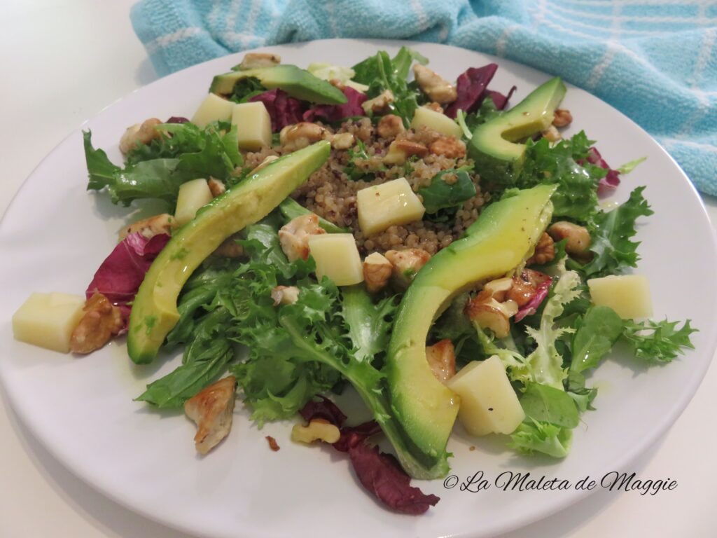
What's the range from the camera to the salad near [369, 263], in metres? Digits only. 0.24
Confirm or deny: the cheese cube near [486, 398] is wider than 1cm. Yes.
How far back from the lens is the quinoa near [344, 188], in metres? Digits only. 0.28
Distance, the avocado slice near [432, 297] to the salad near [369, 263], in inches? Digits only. 1
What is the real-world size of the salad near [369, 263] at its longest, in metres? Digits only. 0.20
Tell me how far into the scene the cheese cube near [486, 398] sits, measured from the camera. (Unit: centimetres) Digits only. 22
